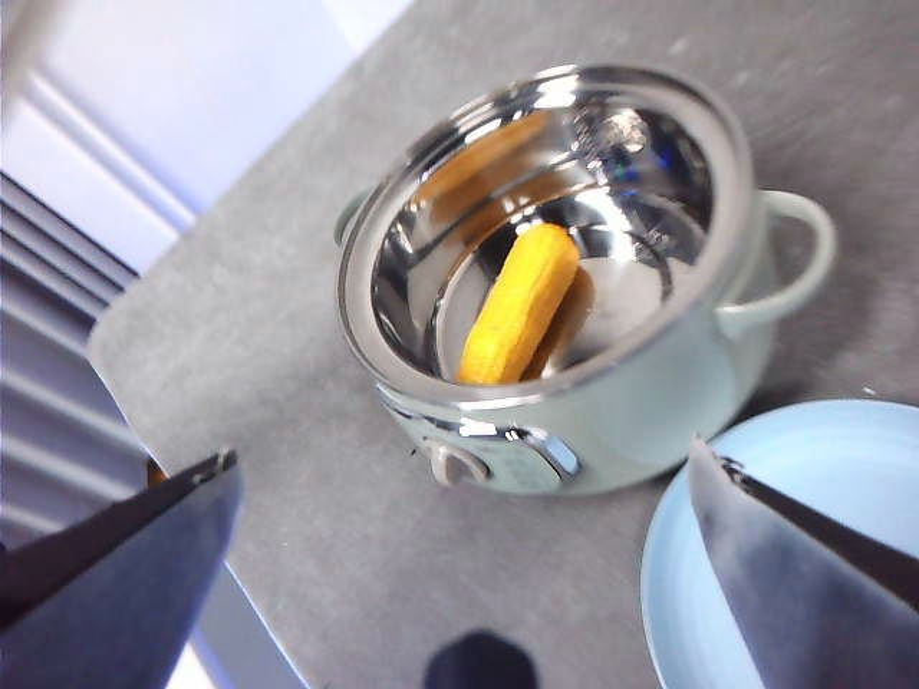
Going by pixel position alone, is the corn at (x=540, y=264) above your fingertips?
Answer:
Yes
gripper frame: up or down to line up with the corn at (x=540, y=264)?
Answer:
Down
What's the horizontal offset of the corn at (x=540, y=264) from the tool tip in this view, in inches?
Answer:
1.7 inches to the right
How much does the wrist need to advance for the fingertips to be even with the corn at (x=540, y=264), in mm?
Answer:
Approximately 267 millimetres
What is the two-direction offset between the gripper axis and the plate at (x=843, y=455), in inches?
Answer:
7.7 inches to the right, then 4.2 inches down
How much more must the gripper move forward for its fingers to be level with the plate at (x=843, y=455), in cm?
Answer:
Approximately 17.9 centimetres
